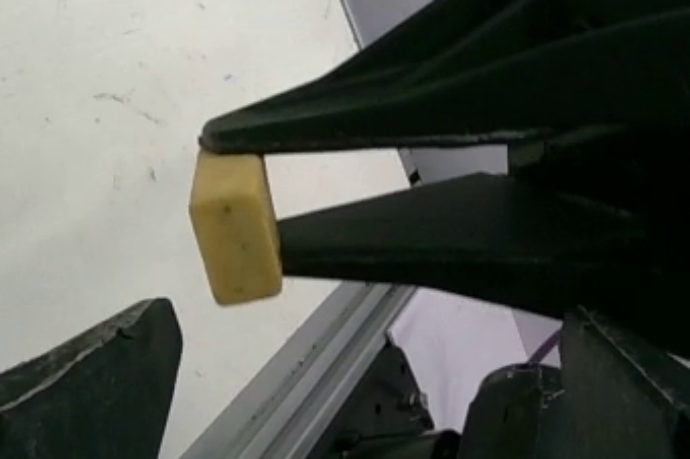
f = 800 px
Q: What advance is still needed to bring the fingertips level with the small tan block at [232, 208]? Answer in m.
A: Moving straight along its axis, the tool tip reaches the level of the small tan block at [232, 208] after 0.009 m.
